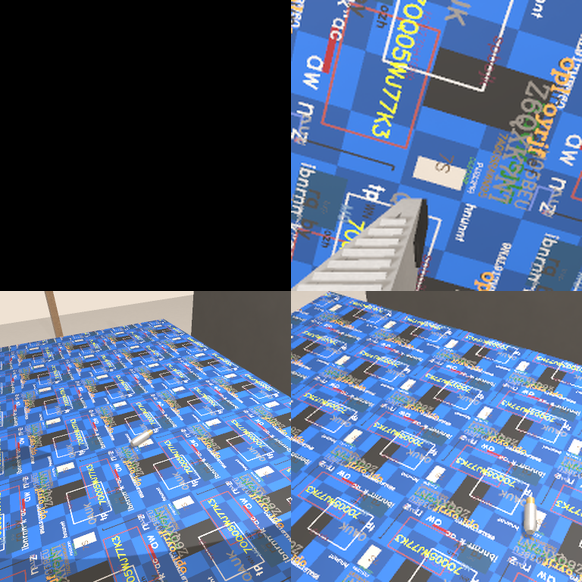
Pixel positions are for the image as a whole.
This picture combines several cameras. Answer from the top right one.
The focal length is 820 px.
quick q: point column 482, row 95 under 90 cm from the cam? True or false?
True

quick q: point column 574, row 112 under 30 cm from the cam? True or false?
False

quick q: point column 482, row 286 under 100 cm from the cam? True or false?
True

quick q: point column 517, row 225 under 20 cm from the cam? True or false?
False

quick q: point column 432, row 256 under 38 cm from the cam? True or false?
False

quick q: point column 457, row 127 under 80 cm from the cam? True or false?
True

